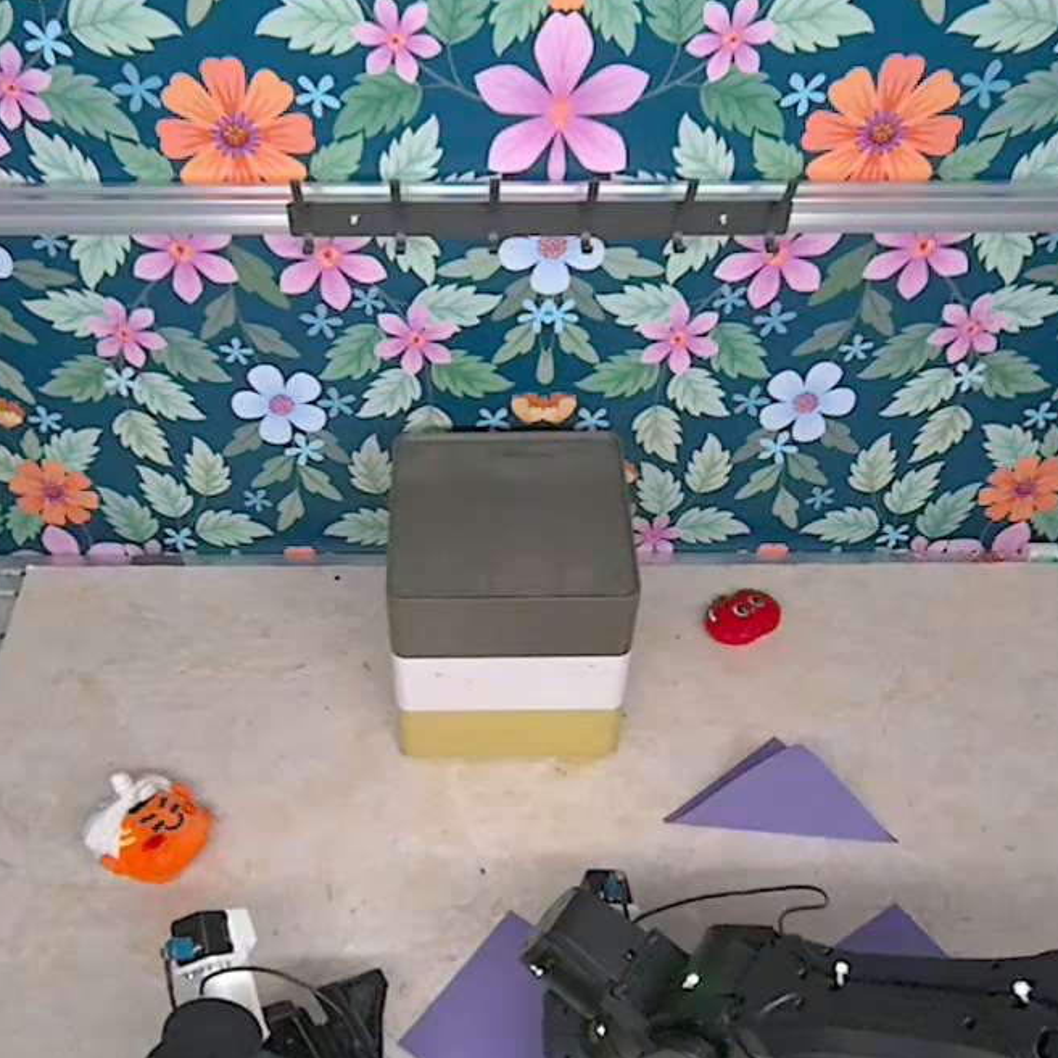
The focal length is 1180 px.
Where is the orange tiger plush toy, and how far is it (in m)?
(148, 830), 0.964 m
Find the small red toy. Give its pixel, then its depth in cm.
(739, 620), 113.9 cm
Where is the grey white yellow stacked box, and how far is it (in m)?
(516, 556), 1.189 m
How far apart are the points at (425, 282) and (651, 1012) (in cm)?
65.0
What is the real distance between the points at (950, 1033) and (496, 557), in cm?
76.4
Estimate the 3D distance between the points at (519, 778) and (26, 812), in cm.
43.8
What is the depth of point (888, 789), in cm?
105.4
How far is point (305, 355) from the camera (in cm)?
107.4
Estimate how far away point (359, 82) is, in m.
0.886
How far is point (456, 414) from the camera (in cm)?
113.6
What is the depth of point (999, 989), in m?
0.527
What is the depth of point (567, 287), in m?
1.029
